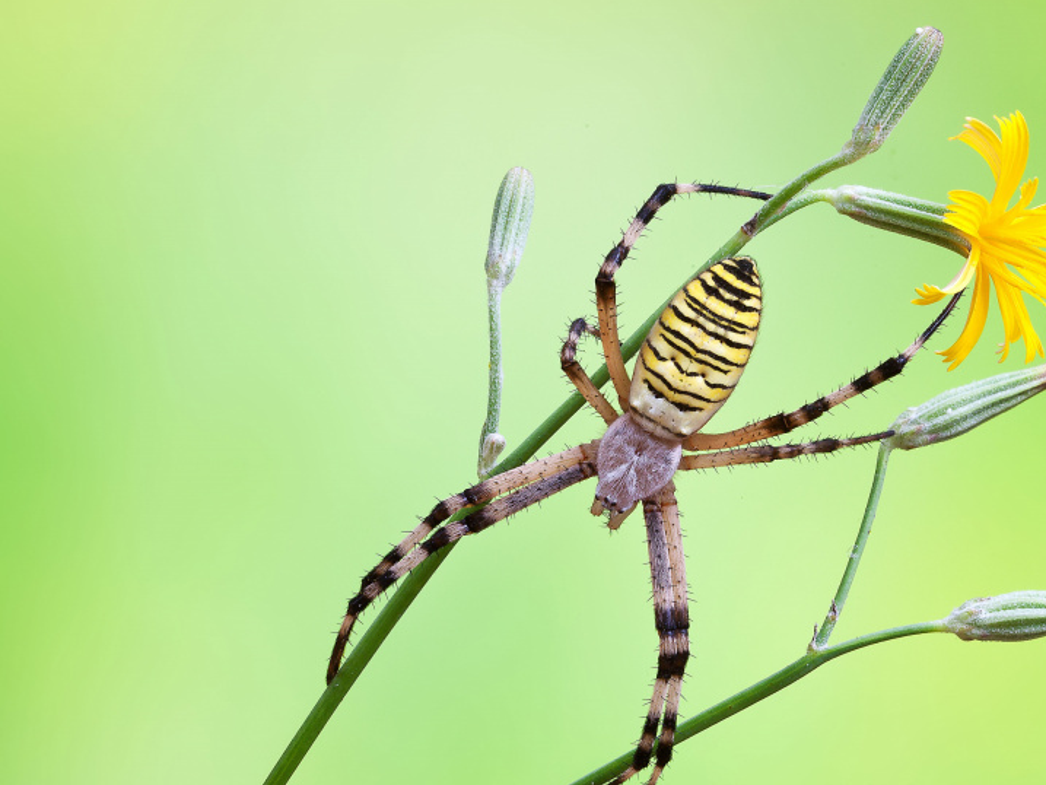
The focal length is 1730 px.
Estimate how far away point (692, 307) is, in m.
0.089
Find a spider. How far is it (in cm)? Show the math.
Location: (645, 451)
Opposite edges: (330, 679), (768, 197)
Span in pixels = √((768 - 330)² + (679 - 197)²) = 651 px
Physical span ≈ 3.7 cm
Distance = focal length · physical span / span in pixels = 1730 · 3.7 / 651 = 9.8 cm
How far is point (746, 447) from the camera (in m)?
0.101
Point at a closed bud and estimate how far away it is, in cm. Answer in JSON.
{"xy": [1011, 387], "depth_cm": 8.8}
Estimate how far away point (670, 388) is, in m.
0.095
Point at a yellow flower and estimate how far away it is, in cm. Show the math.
Location: (1008, 240)
Opposite edges: (1000, 359), (1020, 114)
Span in pixels = √((1020 - 1000)² + (359 - 114)²) = 246 px
Physical span ≈ 1.2 cm
Distance = focal length · physical span / span in pixels = 1730 · 1.2 / 246 = 8.4 cm
